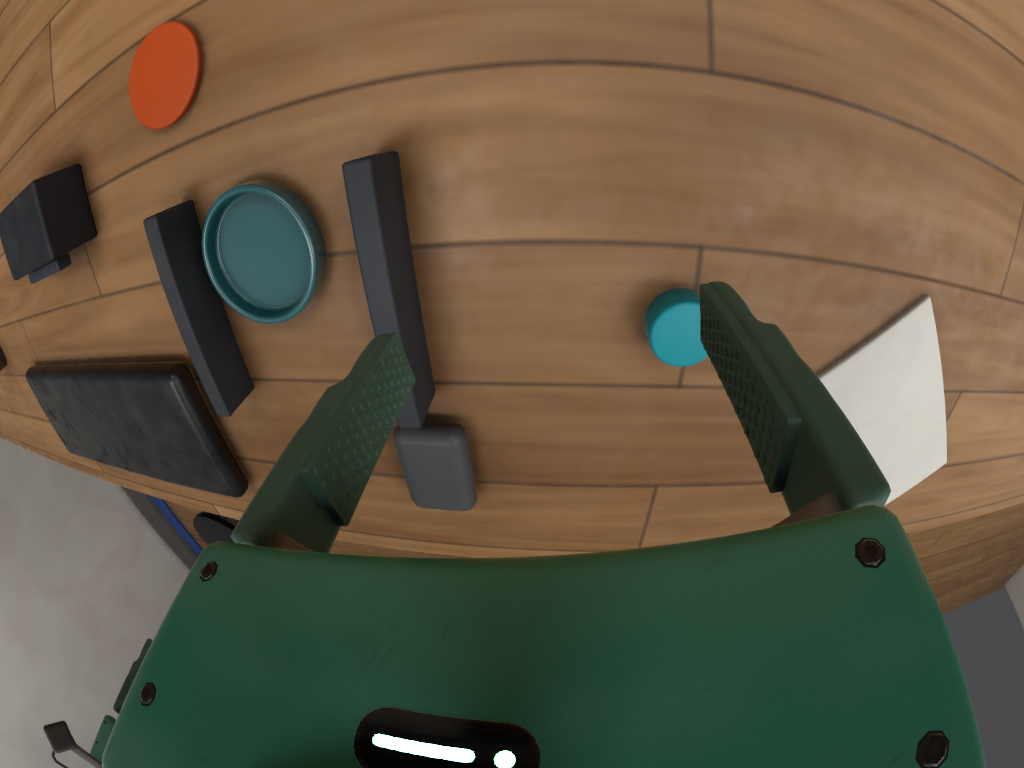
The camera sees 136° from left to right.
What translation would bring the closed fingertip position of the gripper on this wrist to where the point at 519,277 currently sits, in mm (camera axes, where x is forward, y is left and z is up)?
(155, 7, 59)

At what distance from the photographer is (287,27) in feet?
0.651

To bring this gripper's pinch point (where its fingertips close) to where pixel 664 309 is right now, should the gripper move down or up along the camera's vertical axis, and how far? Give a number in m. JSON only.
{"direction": "up", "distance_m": 0.033}

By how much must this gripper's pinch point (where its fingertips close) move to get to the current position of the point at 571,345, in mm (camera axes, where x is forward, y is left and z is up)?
(182, -34, 13)

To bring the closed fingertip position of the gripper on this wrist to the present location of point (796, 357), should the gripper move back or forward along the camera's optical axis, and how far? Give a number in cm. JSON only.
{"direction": "back", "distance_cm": 6.0}

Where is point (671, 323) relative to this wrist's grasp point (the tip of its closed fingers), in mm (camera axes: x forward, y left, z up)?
(131, -96, 24)

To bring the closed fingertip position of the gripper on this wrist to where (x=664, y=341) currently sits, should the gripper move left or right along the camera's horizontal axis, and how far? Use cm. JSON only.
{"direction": "right", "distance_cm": 9.4}

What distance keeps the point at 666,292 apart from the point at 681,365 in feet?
0.175

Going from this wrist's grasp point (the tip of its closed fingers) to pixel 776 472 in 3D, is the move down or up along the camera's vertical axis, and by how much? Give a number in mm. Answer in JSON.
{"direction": "down", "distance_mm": 36}

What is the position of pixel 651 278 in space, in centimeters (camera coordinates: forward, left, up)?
(28.8, -9.9, 7.5)

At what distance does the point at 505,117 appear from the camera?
9.28 inches

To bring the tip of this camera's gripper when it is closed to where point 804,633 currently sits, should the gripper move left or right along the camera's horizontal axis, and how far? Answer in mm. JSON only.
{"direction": "right", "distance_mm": 17}

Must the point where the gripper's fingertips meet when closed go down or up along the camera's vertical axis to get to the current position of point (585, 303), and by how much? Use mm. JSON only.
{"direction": "up", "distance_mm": 42}

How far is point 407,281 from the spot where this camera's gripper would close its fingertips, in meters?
0.175

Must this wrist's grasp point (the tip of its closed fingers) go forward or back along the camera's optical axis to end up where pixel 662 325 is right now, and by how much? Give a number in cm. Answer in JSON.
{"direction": "forward", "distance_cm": 13.3}

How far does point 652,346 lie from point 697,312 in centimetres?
4.0

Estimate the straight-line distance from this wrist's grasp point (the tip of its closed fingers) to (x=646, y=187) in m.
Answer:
0.172

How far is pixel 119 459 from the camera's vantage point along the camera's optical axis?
47.5cm

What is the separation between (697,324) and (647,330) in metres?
0.036

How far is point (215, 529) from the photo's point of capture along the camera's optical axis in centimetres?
120.3
